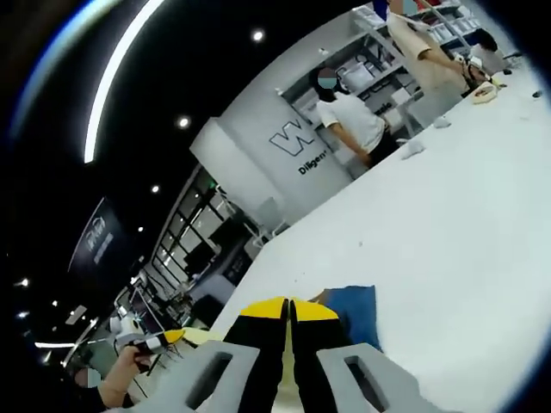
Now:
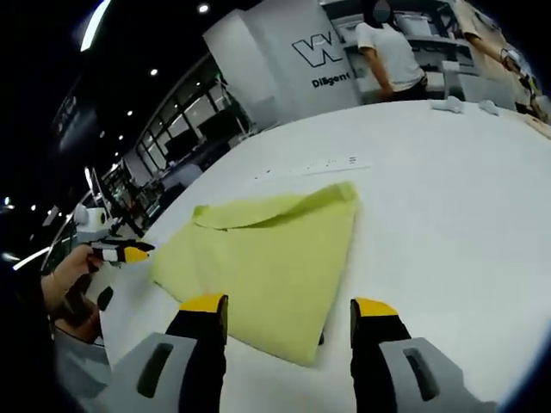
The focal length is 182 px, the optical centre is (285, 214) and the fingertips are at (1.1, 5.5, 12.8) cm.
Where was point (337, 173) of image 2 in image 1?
[352, 262]
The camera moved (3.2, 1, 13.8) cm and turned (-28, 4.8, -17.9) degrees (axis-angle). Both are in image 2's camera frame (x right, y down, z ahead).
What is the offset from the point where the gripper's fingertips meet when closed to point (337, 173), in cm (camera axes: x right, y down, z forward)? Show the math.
In image 1: (352, 262)
Lens distortion: too large to triangulate
Estimated depth ~ 30.3 cm
Right of the camera ~ 9.0 cm
Down from the camera ~ -7.3 cm
Offset = (right, down, depth) - fingertips = (9.0, -7.3, 30.3) - (1.1, 5.5, 12.8) = (7.9, -12.8, 17.5) cm
Would closing now pinch that exact spot? no
